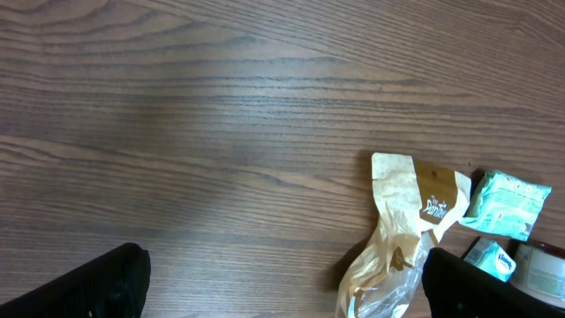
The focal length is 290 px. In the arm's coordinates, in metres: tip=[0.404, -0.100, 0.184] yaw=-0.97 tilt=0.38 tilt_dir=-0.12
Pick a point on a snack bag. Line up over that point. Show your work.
Snack bag: pixel (420, 190)
Where the gripper would land: (231, 161)
Gap right in the picture ≈ 0.179 m
Gap up in the picture ≈ -0.027 m
Picture right, in the arm's axes = (cos(yaw), sin(yaw)) = (cos(-0.97), sin(-0.97)) = (0.565, -0.825)
Picture up, in the arm's axes = (-sin(yaw), cos(yaw)) = (0.825, 0.565)
Move = gap right * picture right + gap up * picture up = 0.179 * (0.565, -0.825) + (-0.027) * (0.825, 0.565) = (0.079, -0.163) m
New position = tip + move = (0.404, -0.100) + (0.079, -0.163) = (0.483, -0.263) m
Distance to move = sqrt(0.079^2 + (-0.163)^2) = 0.181 m
Lined up already (within 0.02 m)? 0.181 >= 0.02, so no
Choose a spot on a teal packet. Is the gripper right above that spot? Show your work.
Teal packet: pixel (508, 199)
Where the gripper would land: (231, 161)
Gap right in the picture ≈ 0.322 m
Gap up in the picture ≈ -0.052 m
Picture right, in the arm's axes = (cos(yaw), sin(yaw)) = (cos(-0.97), sin(-0.97)) = (0.565, -0.825)
Picture up, in the arm's axes = (-sin(yaw), cos(yaw)) = (0.825, 0.565)
Move = gap right * picture right + gap up * picture up = 0.322 * (0.565, -0.825) + (-0.052) * (0.825, 0.565) = (0.139, -0.295) m
New position = tip + move = (0.404, -0.100) + (0.139, -0.295) = (0.543, -0.395) m
Distance to move = sqrt(0.139^2 + (-0.295)^2) = 0.326 m
Lined up (within 0.02 m)? 0.326 >= 0.02, so no
